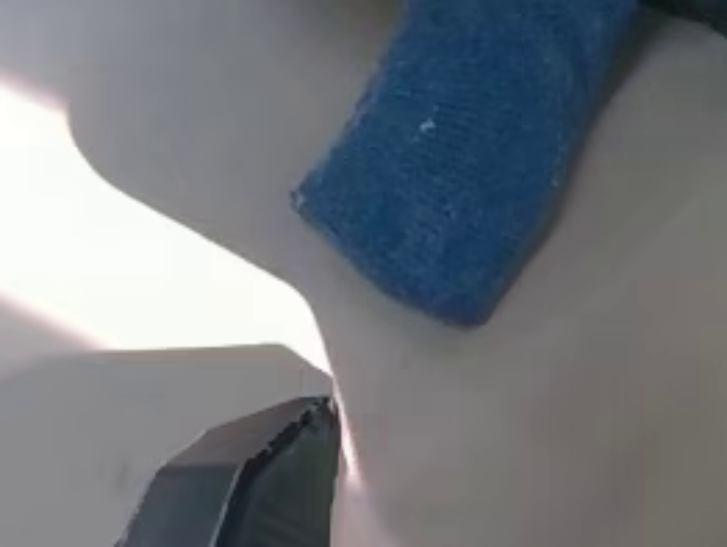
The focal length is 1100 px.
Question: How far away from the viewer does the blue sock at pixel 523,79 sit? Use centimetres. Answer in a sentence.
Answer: The blue sock at pixel 523,79 appears at a camera distance of 15.6 centimetres.

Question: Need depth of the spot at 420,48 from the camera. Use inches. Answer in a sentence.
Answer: In camera coordinates, the spot at 420,48 has a depth of 6.3 inches.

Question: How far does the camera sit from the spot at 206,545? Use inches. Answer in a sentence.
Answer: Measured from the camera, the spot at 206,545 is 2.9 inches away.

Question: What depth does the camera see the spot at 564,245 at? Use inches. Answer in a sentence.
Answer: The spot at 564,245 has a depth from the camera of 6.4 inches.

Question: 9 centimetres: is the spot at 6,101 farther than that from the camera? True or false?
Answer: true

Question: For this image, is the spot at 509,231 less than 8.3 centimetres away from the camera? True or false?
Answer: false

